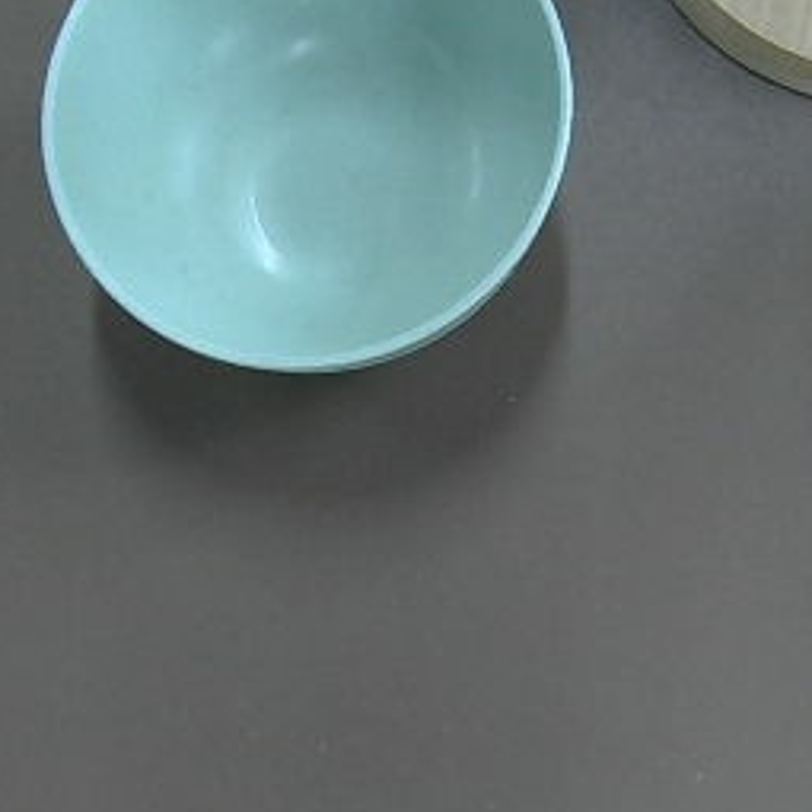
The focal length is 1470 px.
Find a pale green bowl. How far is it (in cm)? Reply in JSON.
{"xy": [307, 100], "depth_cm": 41.7}
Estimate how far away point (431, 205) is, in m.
0.414
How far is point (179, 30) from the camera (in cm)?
39.7
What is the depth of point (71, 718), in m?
0.409
